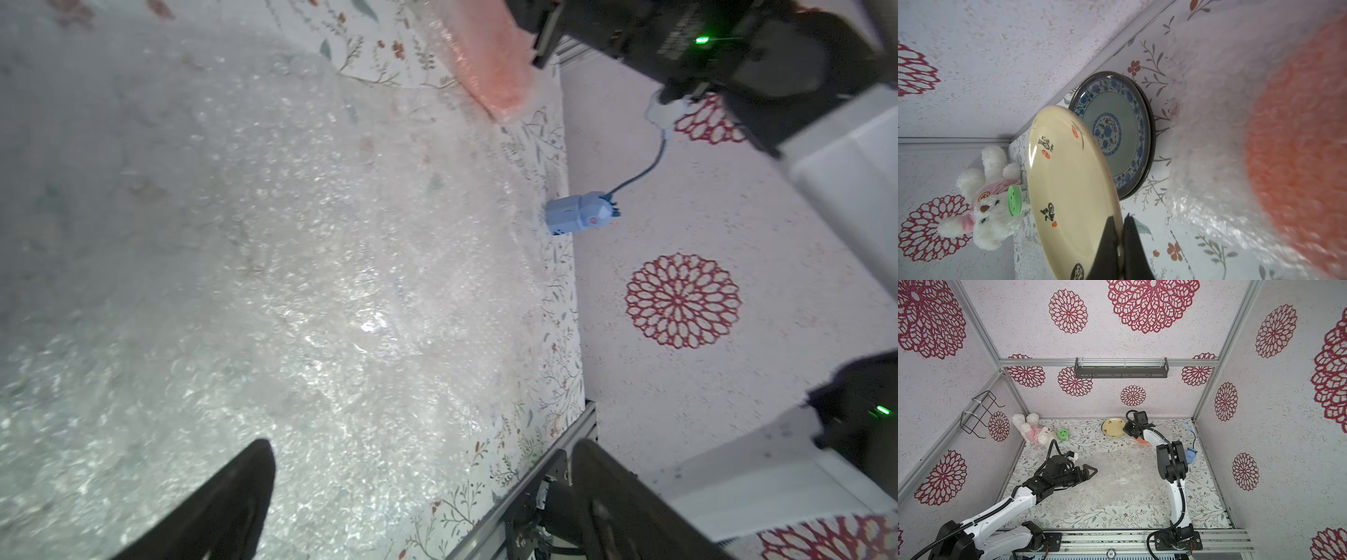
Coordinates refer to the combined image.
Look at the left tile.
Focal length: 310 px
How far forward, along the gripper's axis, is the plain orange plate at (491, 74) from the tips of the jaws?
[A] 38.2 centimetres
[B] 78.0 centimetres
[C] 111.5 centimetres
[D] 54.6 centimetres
A
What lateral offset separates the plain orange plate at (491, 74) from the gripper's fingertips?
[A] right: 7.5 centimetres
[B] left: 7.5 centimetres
A
